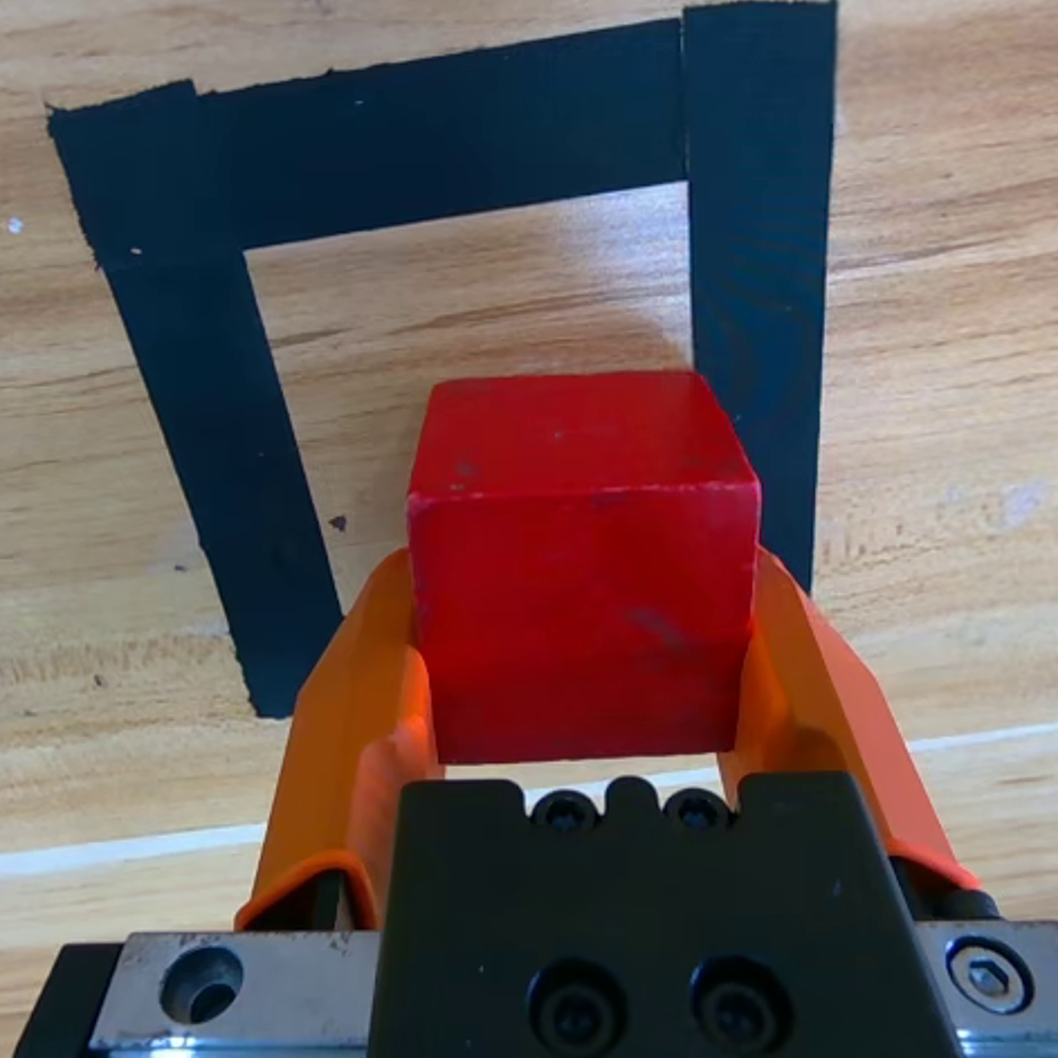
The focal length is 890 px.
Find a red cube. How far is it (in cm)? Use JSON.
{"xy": [587, 506], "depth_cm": 9.9}
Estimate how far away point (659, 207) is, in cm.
12.2
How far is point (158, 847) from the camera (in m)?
0.179
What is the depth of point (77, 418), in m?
0.134
